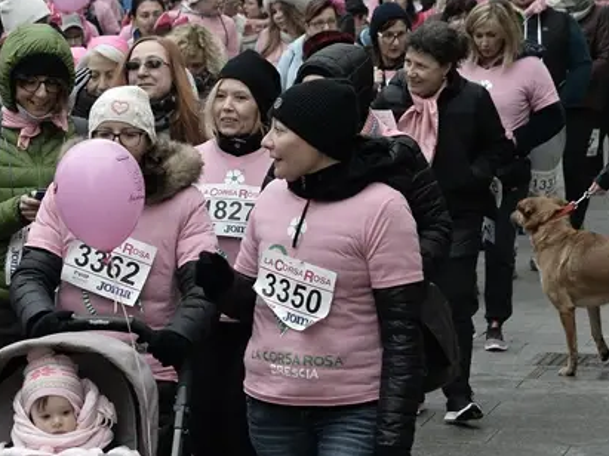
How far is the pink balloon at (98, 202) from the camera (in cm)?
610.5
